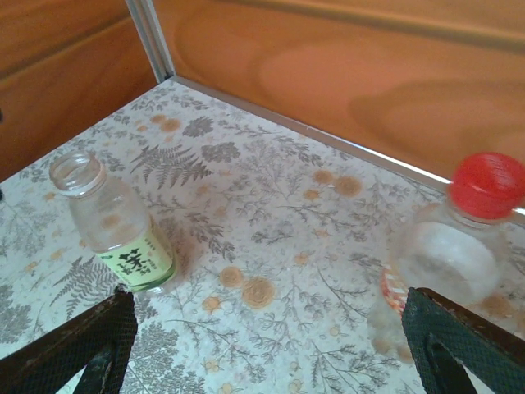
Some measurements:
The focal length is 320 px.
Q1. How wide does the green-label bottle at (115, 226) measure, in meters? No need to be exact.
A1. roughly 0.06 m

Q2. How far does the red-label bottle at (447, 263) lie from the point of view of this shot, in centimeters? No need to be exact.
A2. roughly 18 cm

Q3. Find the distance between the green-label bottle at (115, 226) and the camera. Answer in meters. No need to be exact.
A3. roughly 0.29 m

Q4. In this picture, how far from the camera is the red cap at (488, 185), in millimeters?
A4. roughly 144 mm

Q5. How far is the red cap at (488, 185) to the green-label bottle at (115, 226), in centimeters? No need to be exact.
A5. roughly 28 cm

